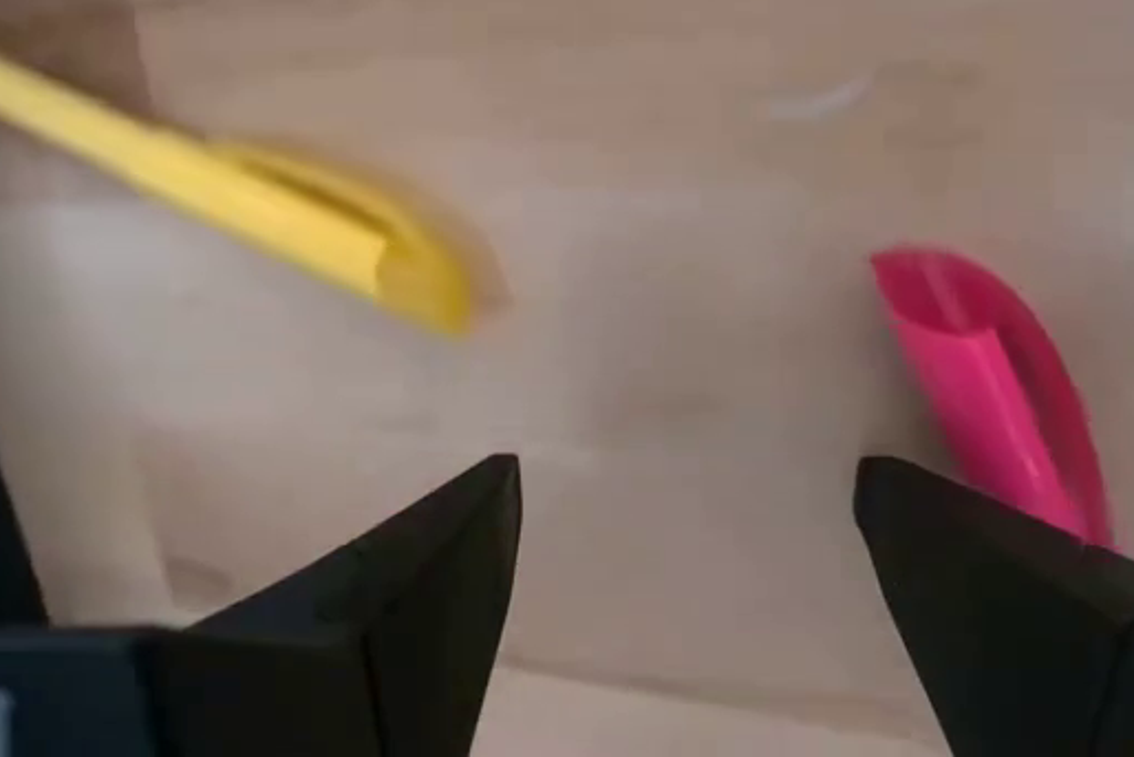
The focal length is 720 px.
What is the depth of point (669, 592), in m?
0.135
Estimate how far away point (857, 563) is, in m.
0.124
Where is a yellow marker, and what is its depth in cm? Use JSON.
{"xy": [212, 182], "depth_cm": 12.1}
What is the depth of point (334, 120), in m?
0.122
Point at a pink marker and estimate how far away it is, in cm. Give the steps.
Pixel: (998, 389)
Opposite edges: (942, 426), (1063, 367)
Size in pixels = √((1063 − 942)² + (426 − 367)²) = 135 px
Physical size ≈ 1.8 cm
Depth = focal length × physical size / size in pixels = 720 × 1.8 / 135 = 9.6 cm
